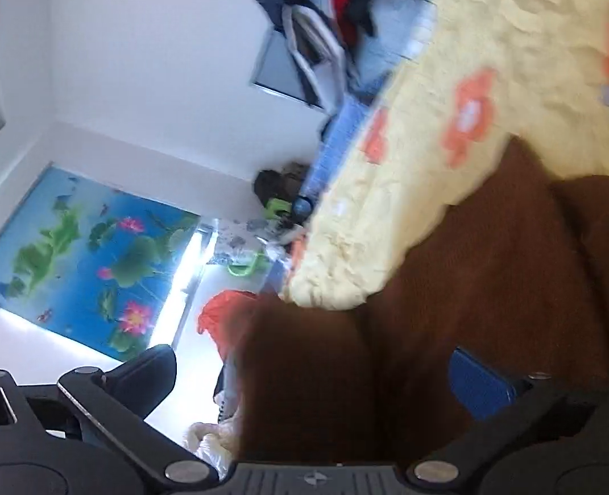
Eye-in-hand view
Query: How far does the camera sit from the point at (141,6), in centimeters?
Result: 234.8 centimeters
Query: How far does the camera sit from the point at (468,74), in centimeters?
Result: 36.8 centimeters
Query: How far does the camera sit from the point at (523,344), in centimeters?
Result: 17.1 centimeters
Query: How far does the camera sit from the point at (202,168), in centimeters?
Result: 338.2 centimeters
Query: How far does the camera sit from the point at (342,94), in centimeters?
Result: 205.2 centimeters
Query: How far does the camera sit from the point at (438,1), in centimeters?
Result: 52.1 centimeters
